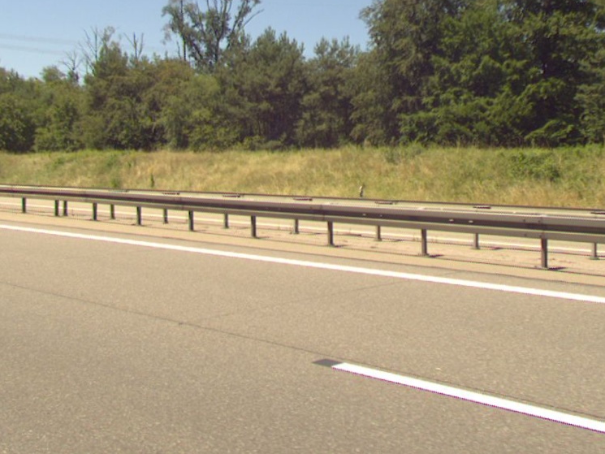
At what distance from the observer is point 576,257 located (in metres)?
13.0

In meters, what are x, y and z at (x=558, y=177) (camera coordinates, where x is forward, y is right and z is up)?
(35.89, 11.18, 2.14)

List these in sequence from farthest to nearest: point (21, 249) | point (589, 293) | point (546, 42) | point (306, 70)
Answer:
point (306, 70), point (546, 42), point (21, 249), point (589, 293)

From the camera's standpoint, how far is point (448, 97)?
169 ft

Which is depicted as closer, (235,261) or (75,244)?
(235,261)

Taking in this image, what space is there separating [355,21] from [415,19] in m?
4.12

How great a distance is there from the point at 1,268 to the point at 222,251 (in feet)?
11.6

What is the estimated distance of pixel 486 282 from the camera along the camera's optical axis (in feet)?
33.2

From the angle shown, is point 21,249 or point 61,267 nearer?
point 61,267

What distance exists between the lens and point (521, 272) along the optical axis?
35.5 feet

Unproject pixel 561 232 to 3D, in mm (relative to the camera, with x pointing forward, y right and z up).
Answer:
(10686, 3353, -52)

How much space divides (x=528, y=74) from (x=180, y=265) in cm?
4372

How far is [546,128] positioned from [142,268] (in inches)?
1633

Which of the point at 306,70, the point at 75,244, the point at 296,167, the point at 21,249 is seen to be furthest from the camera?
the point at 306,70

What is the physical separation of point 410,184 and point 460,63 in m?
15.7

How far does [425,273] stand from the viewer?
35.2 feet

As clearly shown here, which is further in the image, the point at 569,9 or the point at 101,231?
the point at 569,9

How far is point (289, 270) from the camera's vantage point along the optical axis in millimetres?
11102

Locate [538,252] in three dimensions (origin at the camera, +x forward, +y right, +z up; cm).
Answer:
(1366, 389, -40)

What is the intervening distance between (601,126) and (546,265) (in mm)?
41858

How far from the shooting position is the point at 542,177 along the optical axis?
119 feet

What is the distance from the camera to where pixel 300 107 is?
2853 inches

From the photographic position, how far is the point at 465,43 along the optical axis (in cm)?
5313
